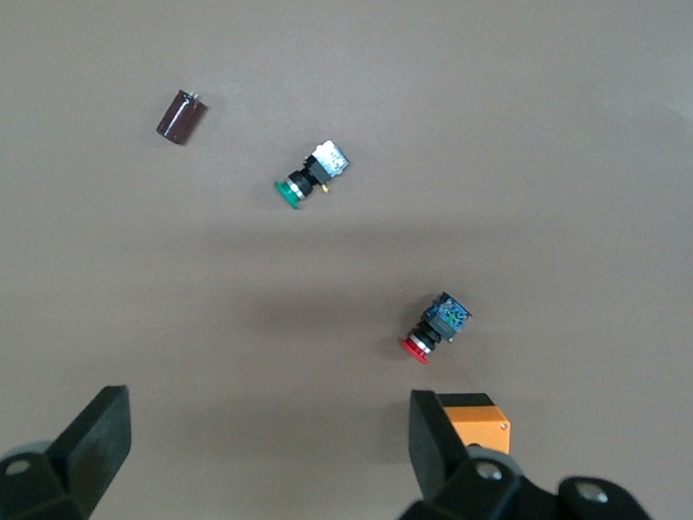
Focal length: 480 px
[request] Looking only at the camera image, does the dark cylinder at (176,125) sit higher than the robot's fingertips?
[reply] yes
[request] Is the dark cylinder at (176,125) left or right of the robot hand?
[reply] left
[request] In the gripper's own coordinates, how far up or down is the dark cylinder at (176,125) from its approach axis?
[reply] up: 12.6 centimeters
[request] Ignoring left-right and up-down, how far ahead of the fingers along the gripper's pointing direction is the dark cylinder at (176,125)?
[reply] 35.4 centimeters
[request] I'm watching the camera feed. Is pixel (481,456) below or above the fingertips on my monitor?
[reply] below
